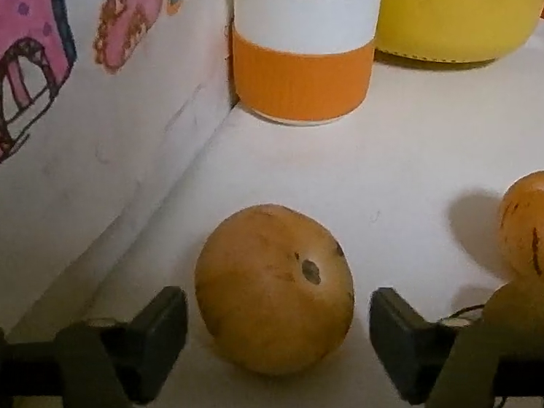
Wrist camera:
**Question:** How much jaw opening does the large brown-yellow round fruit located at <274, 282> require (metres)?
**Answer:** 0.046 m

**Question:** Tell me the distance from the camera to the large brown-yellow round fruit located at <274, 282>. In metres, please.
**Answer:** 0.144 m

